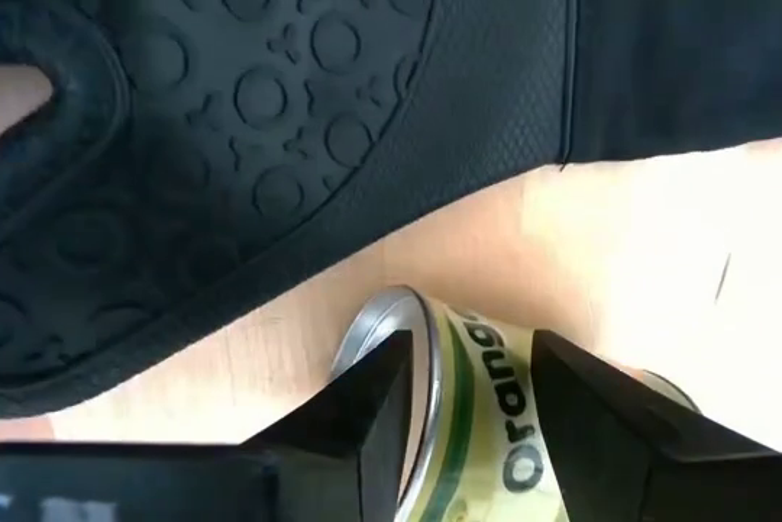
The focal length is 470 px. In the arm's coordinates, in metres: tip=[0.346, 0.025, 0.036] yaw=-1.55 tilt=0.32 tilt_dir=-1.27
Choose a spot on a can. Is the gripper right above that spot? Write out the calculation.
Can: at (478, 473)
Spot straight below the gripper: (470, 347)
Offset right in the image ≈ -0.005 m
Offset up in the image ≈ -0.019 m
Image right, in the arm's axes = (cos(yaw), sin(yaw)) = (cos(-1.55), sin(-1.55)) = (0.021, -1.000)
Image up, in the arm's axes = (-sin(yaw), cos(yaw)) = (1.000, 0.021)
Move = offset right · image right + offset up · image up = -0.005 · (0.021, -1.000) + (-0.019) · (1.000, 0.021) = (-0.019, 0.005) m
Target = tip + move = (0.346, 0.025) + (-0.019, 0.005) = (0.327, 0.030) m
Length of the move = √((-0.019)² + 0.005²) = 0.01965 m
Lined up (within 0.02 m)? 0.01965 < 0.02, so yes
